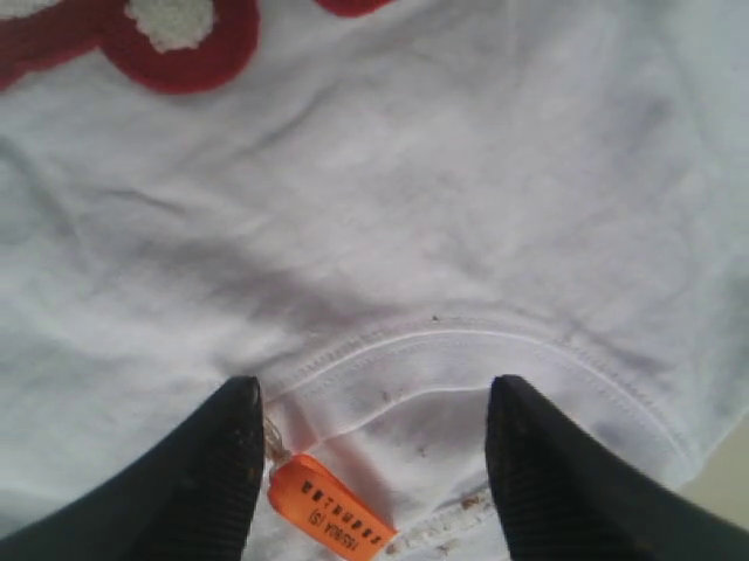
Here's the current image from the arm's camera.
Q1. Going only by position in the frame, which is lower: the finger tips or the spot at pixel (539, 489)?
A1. the spot at pixel (539, 489)

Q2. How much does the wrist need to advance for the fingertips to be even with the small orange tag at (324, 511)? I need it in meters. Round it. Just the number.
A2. 0.01

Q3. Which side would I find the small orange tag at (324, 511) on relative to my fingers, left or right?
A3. left

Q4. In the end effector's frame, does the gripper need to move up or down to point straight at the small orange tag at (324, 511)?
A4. down

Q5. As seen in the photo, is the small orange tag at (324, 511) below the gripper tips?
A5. yes

